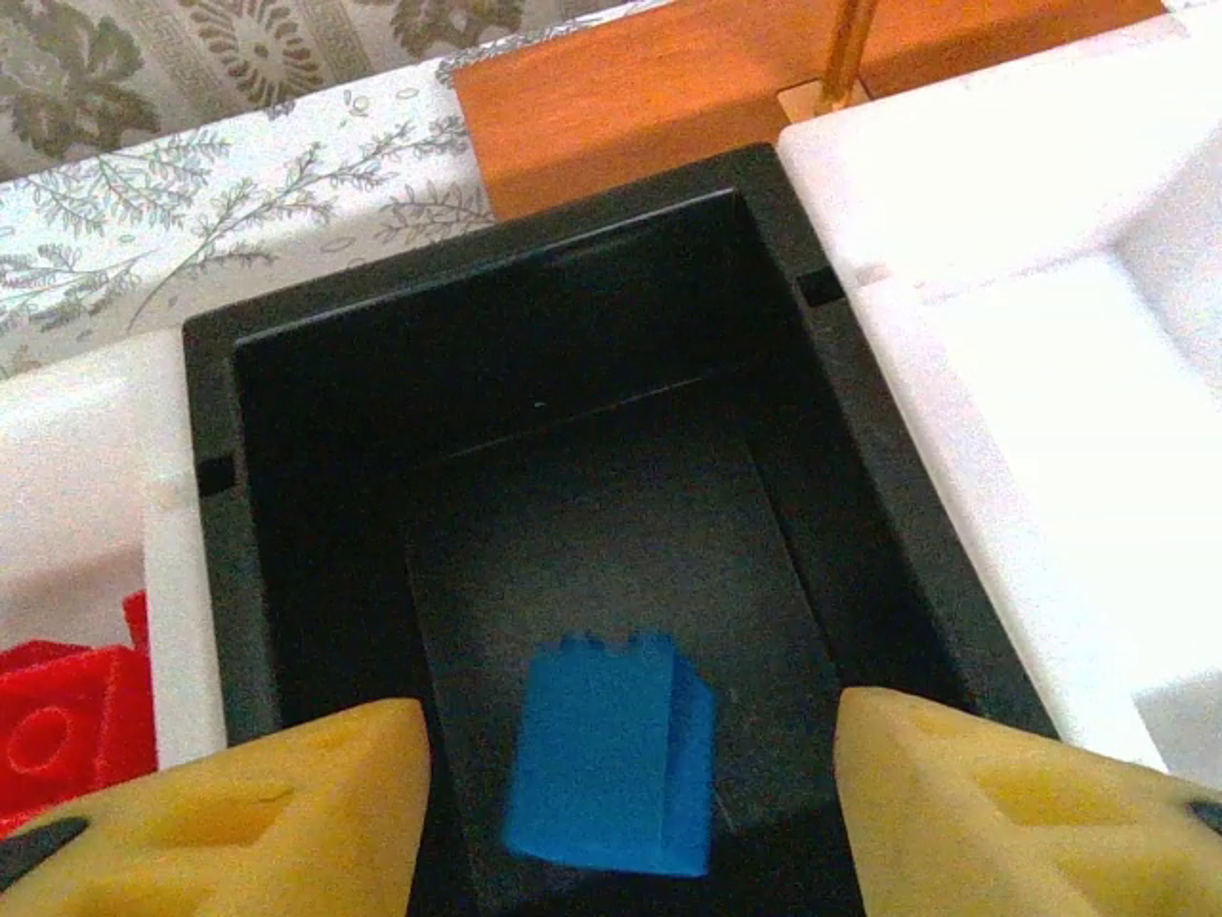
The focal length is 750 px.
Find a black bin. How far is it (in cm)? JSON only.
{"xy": [604, 415], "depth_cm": 20.5}
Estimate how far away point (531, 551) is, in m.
0.196
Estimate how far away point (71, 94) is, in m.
0.259
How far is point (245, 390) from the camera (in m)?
0.138
